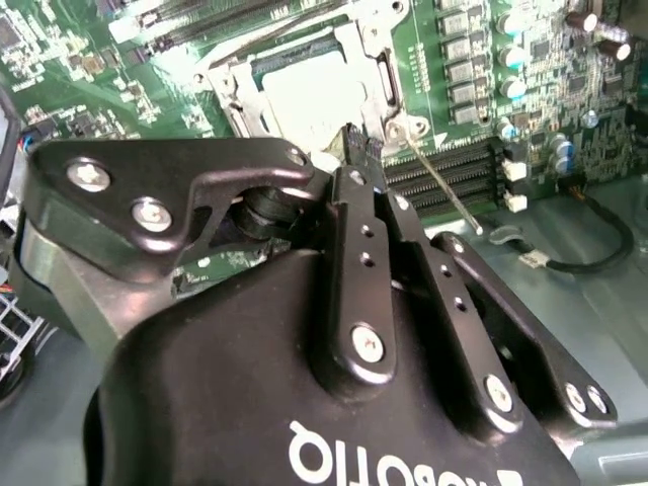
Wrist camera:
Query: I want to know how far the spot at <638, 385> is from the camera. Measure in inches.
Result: 5.6 inches
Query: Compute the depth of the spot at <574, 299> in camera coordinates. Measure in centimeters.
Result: 17.8 centimeters
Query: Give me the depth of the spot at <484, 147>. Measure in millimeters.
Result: 206 millimeters
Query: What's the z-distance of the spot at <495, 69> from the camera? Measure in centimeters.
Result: 18.5 centimeters
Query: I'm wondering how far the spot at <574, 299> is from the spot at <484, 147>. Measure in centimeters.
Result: 8.5 centimeters
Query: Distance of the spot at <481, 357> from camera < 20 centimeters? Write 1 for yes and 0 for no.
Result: 1
